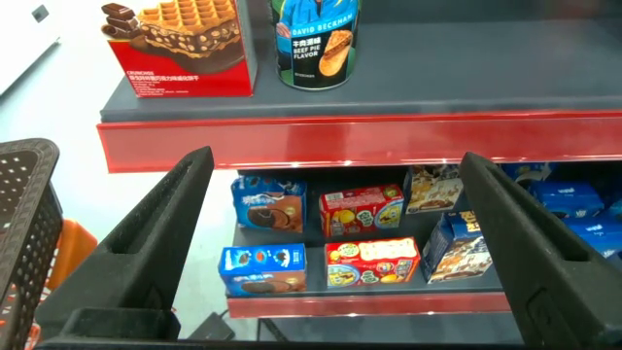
By my estimate, pixel [284, 38] is 24 centimetres from the camera.
Of pixel [404, 225] and pixel [376, 73], the one in front from the camera's view is pixel [376, 73].
Out of pixel [225, 134] and pixel [259, 32], the one further from the camera is pixel [259, 32].
Relative to the camera, pixel [290, 177] sits at a depth of 58 centimetres.
Pixel [56, 319] is at a depth of 6 centimetres.
The distance of pixel [56, 319] from pixel [404, 225] is about 60 centimetres.
